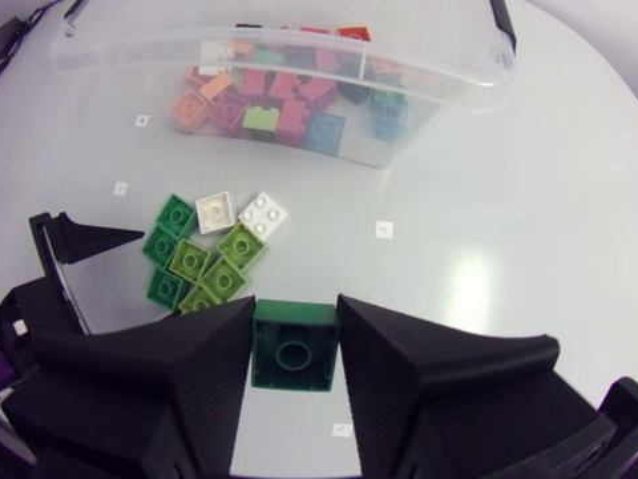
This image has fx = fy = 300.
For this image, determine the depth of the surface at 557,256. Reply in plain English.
Estimated at 26.3 cm.
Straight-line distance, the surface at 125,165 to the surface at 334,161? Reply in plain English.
~23.2 cm
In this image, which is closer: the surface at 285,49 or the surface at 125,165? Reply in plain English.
The surface at 285,49 is closest.
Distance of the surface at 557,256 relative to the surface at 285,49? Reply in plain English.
Looks like 33.9 cm.
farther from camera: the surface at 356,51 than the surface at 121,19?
no
